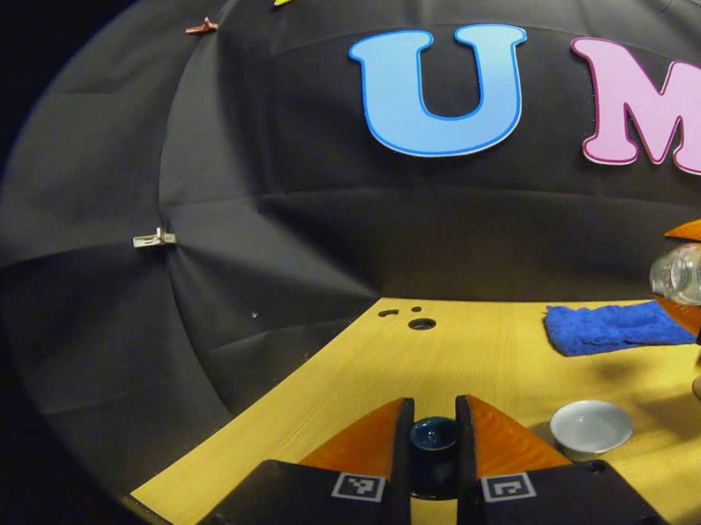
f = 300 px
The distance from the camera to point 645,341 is 28.6 cm.
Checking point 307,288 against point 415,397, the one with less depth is point 415,397.
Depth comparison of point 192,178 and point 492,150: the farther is point 192,178.
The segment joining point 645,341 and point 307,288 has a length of 72.5 cm.
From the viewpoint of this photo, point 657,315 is 32.1 cm away.
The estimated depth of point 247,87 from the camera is 58.8 cm.
